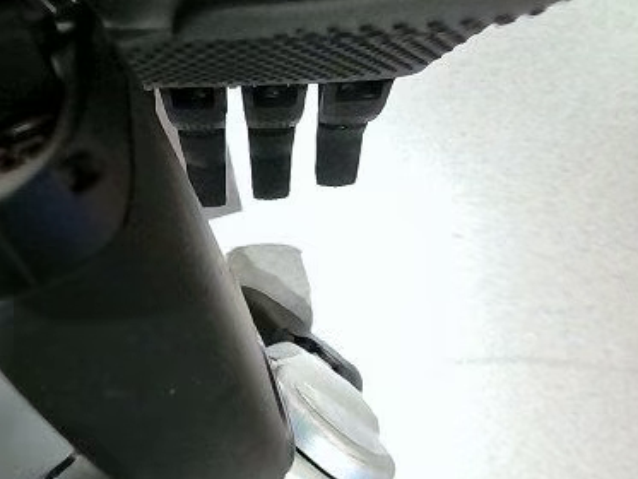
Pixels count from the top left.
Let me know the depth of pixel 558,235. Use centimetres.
Looks like 63.0 cm.
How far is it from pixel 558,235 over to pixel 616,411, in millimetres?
roughly 197 mm
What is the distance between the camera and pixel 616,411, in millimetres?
Roughly 600 mm from the viewpoint.
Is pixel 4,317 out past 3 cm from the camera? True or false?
true
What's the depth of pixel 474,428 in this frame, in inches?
Looks like 23.6 in.
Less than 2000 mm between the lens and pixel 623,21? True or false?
true
